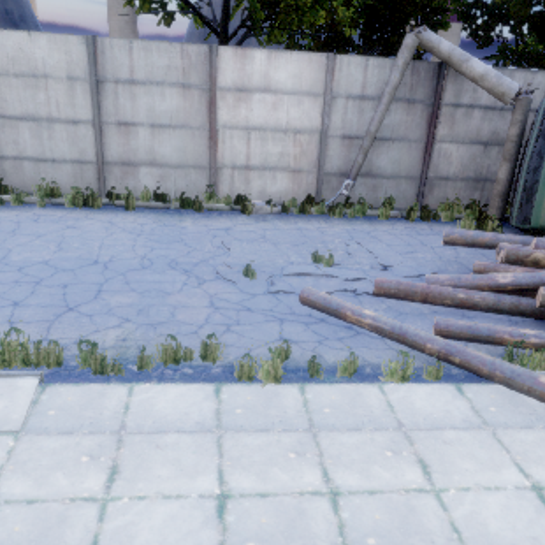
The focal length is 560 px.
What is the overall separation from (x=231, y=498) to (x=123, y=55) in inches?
501

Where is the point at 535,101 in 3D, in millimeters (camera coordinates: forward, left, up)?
(15770, -6952, 4348)

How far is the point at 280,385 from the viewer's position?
21.9 feet

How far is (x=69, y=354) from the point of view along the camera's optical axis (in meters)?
7.16

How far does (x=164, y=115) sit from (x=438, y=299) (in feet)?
30.0

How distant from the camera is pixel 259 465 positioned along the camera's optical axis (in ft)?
17.1

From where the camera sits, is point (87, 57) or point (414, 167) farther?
point (414, 167)

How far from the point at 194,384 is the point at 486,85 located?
38.3ft

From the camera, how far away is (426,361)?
7543mm

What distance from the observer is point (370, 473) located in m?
5.17

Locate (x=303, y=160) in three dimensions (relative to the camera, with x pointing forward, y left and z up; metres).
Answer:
(15.88, -0.84, 2.84)

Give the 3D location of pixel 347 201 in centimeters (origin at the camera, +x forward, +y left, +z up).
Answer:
(1571, -203, 178)

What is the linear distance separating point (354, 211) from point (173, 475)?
11.3 meters

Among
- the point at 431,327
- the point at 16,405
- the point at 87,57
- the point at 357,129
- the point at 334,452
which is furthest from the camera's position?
the point at 357,129

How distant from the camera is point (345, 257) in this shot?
11.8m

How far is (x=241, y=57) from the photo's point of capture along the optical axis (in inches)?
592

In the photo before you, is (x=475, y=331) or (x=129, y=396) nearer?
(x=129, y=396)

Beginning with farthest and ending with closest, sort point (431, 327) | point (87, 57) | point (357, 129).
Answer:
point (357, 129) > point (87, 57) > point (431, 327)

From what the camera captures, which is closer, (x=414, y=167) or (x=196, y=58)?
(x=196, y=58)

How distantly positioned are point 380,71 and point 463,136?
9.31ft

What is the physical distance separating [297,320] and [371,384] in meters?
2.04

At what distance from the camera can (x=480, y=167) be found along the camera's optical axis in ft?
53.5

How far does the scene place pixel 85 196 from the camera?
587 inches
